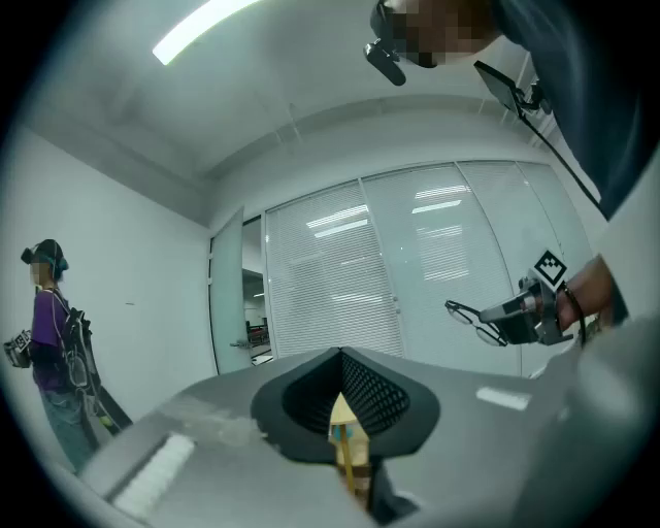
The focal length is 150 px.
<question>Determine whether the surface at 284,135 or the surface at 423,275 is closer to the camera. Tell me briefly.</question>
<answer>The surface at 423,275, it seems.</answer>
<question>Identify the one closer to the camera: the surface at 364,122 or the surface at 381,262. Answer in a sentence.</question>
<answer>The surface at 381,262 is nearer the lens.</answer>
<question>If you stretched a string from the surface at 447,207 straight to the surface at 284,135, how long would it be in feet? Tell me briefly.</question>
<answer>Approximately 7.1ft.</answer>
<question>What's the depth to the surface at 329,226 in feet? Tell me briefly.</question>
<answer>4.7ft from the camera.</answer>
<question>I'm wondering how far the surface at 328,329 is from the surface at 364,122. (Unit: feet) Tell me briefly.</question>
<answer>~8.2ft</answer>
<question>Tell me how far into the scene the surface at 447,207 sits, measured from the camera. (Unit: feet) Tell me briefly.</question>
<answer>3.9ft, roughly.</answer>
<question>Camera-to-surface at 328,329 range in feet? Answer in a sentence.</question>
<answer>Its depth is about 4.0ft.</answer>
